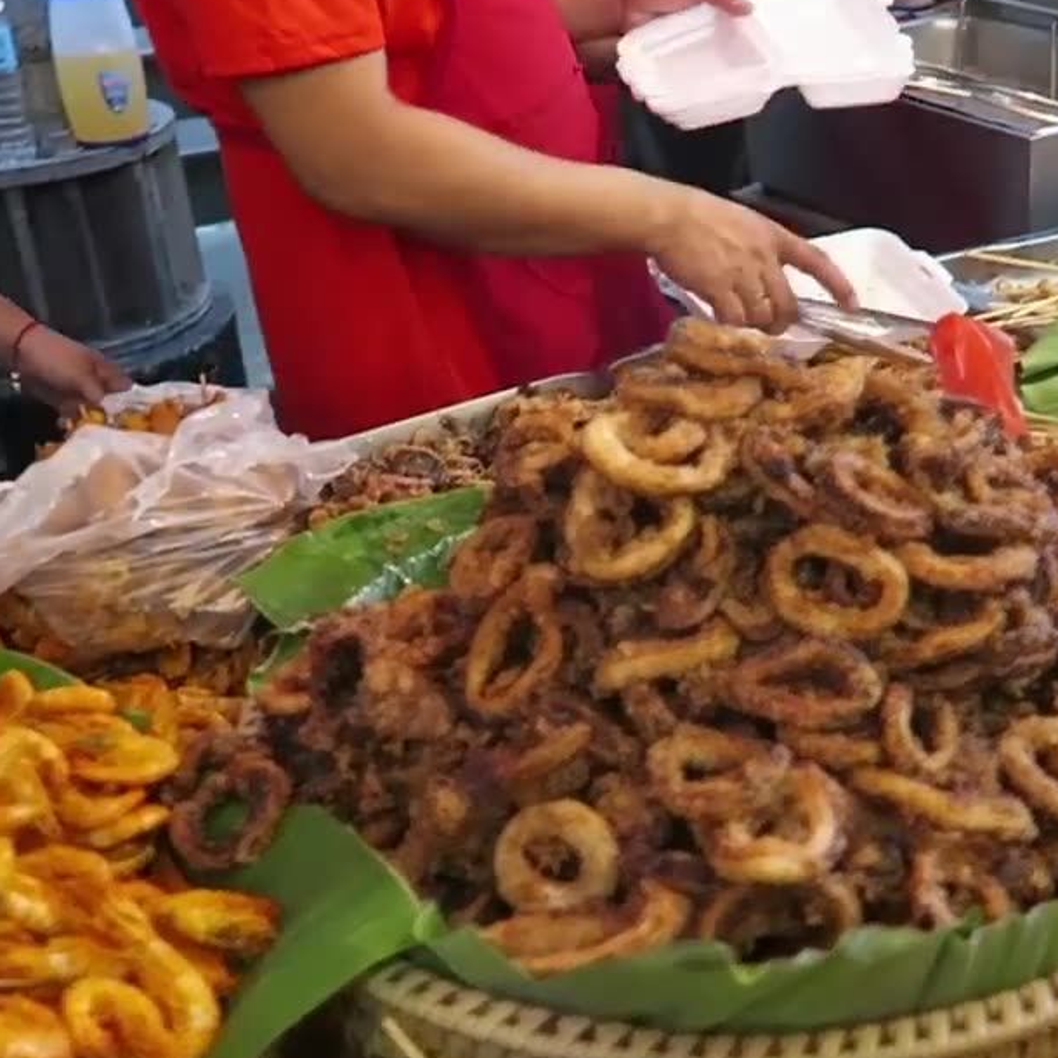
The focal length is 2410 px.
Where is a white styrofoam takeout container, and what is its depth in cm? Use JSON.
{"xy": [770, 51], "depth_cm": 195.3}
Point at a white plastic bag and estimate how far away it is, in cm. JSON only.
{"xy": [143, 528], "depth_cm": 137.1}
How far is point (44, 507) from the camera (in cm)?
138.4
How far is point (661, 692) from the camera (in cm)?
110.9
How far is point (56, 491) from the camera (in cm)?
139.3
